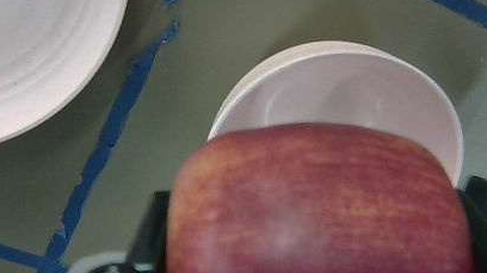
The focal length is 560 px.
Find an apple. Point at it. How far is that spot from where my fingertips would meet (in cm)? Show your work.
Where the fingertips would meet: pixel (305, 216), depth ≈ 15.9 cm
Apple: pixel (320, 253), depth ≈ 11.1 cm
Forward = object depth − fingertip depth = 11.1 − 15.9 = -4.8 cm
Right of the fingertips ≈ 0.0 cm
Down from the fingertips ≈ -0.5 cm
Total distance = √(forward² + right² + down²) = √((-4.8)² + 0.0² + (-0.5)²) = 4.8 cm
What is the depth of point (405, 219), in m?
0.116
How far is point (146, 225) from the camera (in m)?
0.131
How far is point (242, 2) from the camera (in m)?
0.271
